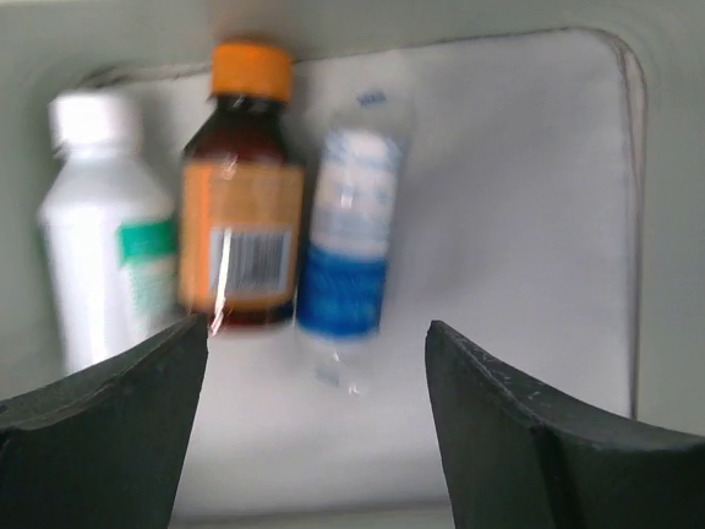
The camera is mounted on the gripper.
Q: How far is the spot at column 261, row 359 from me, looking through this camera? Reply in plain English.
A: The depth is 0.213 metres.
Q: Give me the range from the camera to the spot at column 517, row 507. Reply in plain English.
A: I'd estimate 0.075 metres.
Q: Please report the distance between the lens and the spot at column 452, row 39. Reply in plain English.
A: Roughly 0.194 metres.
Q: Compute the depth of the spot at column 10, row 104 in camera coordinates. Reply in plain English.
A: I'd say 0.158 metres.
